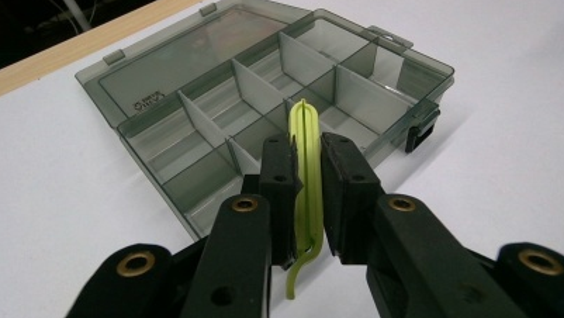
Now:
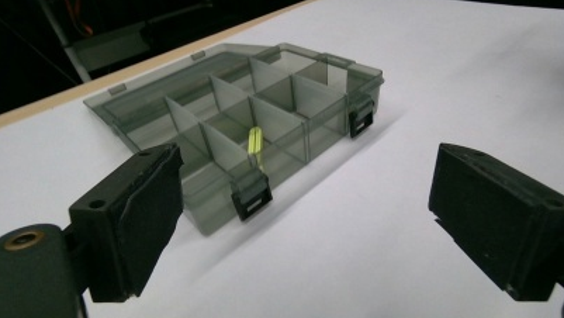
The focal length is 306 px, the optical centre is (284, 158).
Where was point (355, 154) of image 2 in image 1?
[411, 174]
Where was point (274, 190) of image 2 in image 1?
hidden
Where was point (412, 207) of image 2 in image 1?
hidden
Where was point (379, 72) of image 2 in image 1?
[449, 69]
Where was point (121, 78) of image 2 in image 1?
[117, 34]
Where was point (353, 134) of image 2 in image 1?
[410, 149]
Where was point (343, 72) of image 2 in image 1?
[398, 59]
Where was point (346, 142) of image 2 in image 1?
[400, 157]
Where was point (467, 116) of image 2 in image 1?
[546, 124]
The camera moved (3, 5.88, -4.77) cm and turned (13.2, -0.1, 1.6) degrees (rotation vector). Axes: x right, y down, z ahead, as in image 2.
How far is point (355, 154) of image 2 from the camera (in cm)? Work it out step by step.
In image 1: (411, 174)
Lens distortion: small
Corrected for the turn = (411, 174) rotated by (-13.2, 0.1, -1.6) degrees = (418, 243)
Parallax in y = 243 − 154 = 89 px
Pixels from centre = 243 − 158 = 85 px
Depth = (focal length × move down − pixels from centre × move ahead) / parallax = (306 × 5.88 − 85 × (-4.77)) / 89 = (1799.28 − (-405.45)) / 89 = 2204.73 / 89 = 24.8 cm
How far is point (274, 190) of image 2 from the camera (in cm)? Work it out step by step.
In image 1: hidden, so can't triangulate
Depth by eye ≈ 22.4 cm
